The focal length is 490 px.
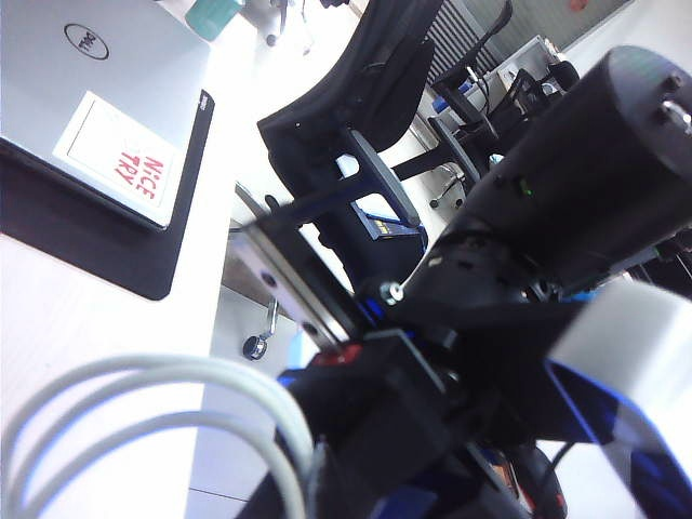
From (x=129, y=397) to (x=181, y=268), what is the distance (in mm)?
126

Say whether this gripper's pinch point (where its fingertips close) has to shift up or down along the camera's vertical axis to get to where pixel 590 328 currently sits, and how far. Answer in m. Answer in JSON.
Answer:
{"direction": "up", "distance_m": 0.024}

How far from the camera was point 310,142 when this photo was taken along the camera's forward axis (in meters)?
1.303

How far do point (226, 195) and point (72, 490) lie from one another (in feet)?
1.048

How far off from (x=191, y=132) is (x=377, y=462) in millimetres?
483

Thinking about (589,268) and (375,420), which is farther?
(589,268)

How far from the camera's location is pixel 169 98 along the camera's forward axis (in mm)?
501

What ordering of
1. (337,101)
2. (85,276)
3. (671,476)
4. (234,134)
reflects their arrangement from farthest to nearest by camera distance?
(337,101), (234,134), (85,276), (671,476)

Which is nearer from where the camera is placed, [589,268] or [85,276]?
[589,268]

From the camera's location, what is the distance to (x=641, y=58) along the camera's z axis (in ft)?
0.531

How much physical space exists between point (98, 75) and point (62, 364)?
0.268 m

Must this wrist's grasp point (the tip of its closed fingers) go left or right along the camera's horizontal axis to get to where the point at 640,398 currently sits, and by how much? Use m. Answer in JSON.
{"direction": "right", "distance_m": 0.059}

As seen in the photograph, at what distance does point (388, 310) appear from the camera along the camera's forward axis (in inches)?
6.31

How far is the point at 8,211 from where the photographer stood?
1.096ft

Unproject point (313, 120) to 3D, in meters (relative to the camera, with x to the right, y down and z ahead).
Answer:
(-0.109, -0.364, 1.273)

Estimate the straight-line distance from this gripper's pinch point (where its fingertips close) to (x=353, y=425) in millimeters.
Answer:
31

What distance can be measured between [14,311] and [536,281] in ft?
1.005

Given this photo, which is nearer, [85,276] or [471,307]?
[471,307]

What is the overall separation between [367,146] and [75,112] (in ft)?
2.527

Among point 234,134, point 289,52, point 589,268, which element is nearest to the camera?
point 589,268

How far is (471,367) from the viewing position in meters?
0.149

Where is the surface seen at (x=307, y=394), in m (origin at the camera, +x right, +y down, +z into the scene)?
(-0.014, 0.038, 0.140)

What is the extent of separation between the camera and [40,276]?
1.085 ft

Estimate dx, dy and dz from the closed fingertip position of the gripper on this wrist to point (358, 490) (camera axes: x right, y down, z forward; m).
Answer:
(0.010, 0.019, 0.027)

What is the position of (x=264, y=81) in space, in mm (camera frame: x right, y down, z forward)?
(-462, -913, 2504)

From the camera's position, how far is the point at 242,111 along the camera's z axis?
63.9 centimetres

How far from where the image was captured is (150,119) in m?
0.462
